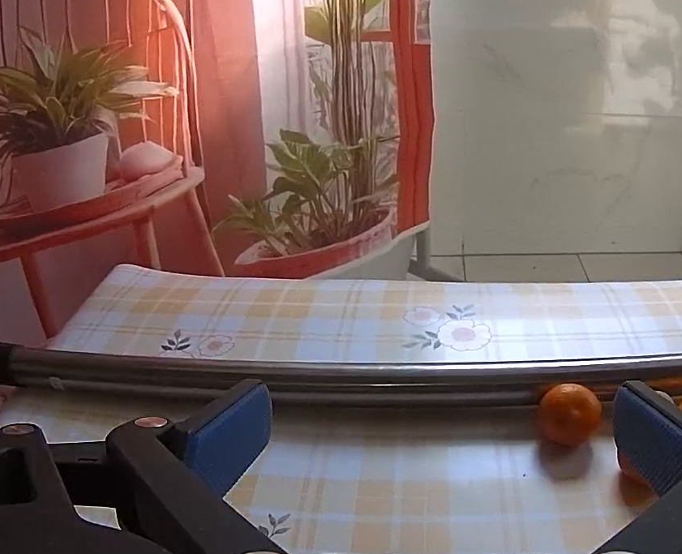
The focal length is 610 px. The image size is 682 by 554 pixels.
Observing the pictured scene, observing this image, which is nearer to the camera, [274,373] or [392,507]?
[392,507]

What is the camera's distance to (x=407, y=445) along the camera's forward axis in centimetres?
33.7

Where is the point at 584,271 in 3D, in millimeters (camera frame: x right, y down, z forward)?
(599, -11, 1418)

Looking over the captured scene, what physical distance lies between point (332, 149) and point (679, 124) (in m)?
0.877

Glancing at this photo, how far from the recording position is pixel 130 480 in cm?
8.8

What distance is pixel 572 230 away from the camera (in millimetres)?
1444

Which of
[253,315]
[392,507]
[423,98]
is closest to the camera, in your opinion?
[392,507]

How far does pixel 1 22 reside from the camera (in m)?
0.625

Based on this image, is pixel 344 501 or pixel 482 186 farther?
pixel 482 186

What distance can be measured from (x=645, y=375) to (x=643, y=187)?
121.1 cm

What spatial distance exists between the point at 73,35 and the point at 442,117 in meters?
0.868

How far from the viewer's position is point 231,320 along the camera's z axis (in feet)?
1.536

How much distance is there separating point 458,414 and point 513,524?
0.287 feet

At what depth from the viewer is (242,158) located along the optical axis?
940mm

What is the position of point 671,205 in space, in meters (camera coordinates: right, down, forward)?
(0.837, -0.179, 1.378)

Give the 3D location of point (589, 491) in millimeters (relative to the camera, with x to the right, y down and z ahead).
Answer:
(128, 117, 289)

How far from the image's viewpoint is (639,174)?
135.0 centimetres

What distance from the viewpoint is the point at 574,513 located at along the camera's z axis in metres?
0.278

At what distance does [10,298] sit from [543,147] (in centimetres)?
115.7

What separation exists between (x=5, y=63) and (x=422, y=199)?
0.833m

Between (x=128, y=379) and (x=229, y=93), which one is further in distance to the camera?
(x=229, y=93)

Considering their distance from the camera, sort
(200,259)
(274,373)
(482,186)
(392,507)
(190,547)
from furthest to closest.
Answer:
1. (482,186)
2. (200,259)
3. (274,373)
4. (392,507)
5. (190,547)

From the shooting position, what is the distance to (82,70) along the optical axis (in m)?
0.720
